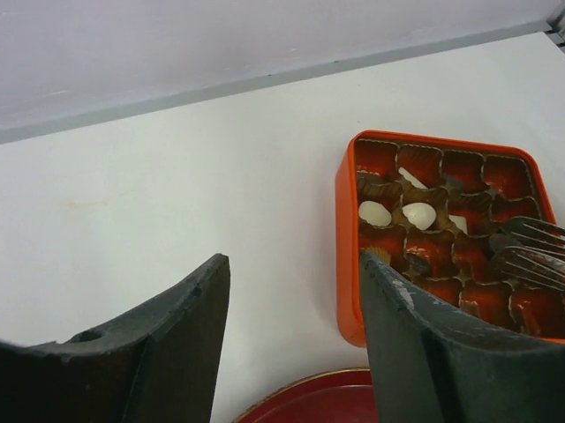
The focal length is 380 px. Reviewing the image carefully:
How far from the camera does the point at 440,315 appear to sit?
84 mm

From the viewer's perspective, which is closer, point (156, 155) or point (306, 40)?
point (156, 155)

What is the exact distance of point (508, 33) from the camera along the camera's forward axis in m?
0.537

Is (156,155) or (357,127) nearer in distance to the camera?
(156,155)

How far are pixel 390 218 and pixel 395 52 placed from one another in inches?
10.53

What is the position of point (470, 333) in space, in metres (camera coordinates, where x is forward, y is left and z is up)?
(0.072, -0.036, -0.024)

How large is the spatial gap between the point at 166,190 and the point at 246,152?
8.9 centimetres

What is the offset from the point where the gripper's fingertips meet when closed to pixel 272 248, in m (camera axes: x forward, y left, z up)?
(0.197, 0.013, -0.014)

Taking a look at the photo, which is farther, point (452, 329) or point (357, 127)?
point (357, 127)

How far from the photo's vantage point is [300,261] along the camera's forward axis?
343mm

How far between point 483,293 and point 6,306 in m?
0.379

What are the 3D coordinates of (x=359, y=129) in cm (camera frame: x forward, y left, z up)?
(42.2, -8.6, 9.2)

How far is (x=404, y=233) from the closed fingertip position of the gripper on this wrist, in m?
0.194

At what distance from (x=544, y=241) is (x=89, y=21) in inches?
16.30

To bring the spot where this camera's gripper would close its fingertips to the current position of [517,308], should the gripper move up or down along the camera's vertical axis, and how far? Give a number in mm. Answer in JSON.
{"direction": "down", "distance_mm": 60}

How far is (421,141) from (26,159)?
0.371 meters

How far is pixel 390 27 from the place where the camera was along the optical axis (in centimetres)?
47.0

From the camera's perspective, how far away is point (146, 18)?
350 mm

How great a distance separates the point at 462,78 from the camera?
0.477 metres

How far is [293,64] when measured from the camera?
46.0 cm

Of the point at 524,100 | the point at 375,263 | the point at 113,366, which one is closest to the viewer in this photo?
the point at 113,366

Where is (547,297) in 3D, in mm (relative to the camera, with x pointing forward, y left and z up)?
(297, -215, -70)

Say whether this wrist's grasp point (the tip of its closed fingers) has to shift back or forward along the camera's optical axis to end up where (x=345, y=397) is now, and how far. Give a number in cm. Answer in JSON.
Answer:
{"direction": "forward", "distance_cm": 14.1}

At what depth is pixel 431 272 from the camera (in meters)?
0.318

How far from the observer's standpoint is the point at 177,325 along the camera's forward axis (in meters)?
0.084

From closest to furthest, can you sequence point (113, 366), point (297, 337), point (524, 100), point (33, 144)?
point (113, 366)
point (297, 337)
point (33, 144)
point (524, 100)

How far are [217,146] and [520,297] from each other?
308mm
